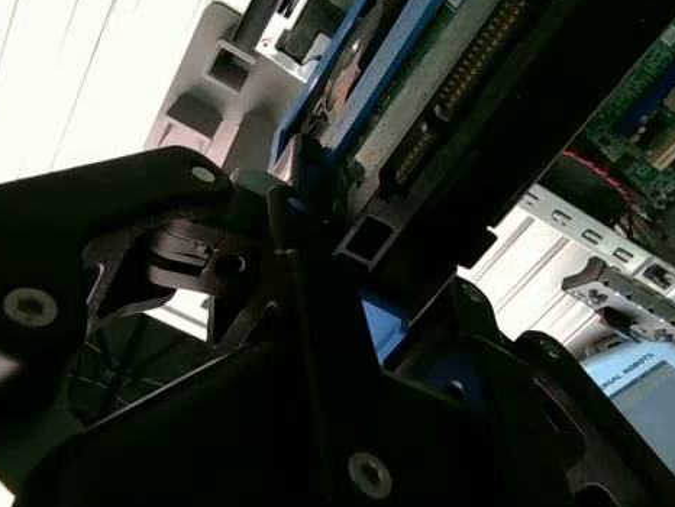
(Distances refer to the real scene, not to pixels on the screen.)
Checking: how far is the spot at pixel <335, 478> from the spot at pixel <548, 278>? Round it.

0.51 metres

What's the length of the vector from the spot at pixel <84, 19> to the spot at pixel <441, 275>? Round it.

0.40 metres

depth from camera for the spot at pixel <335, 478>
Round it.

0.07 metres

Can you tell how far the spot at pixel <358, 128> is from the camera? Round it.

0.14 metres

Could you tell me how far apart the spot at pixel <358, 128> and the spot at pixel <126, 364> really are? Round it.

1.37 metres

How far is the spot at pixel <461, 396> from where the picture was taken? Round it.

0.10 metres

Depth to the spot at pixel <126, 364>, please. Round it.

1.38 metres

